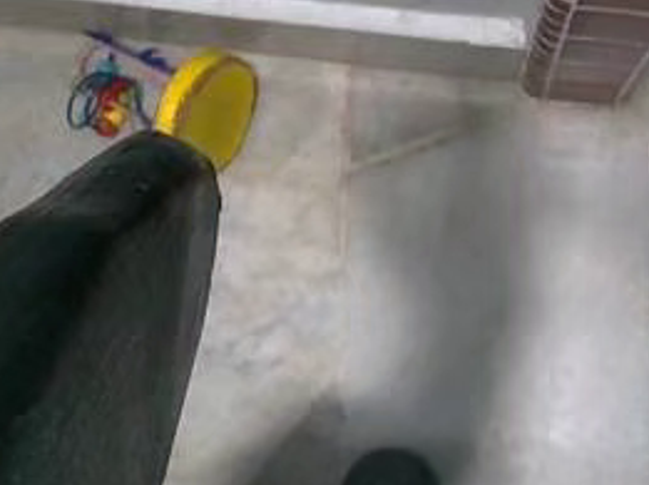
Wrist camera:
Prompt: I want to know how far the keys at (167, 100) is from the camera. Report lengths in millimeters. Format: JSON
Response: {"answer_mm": 617}

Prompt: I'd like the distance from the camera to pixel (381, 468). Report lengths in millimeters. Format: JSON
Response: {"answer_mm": 645}

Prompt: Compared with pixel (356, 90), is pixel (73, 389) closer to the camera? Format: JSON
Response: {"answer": true}

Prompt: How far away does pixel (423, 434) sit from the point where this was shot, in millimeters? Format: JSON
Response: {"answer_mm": 662}

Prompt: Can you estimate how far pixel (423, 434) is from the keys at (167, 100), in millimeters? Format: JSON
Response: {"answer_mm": 265}

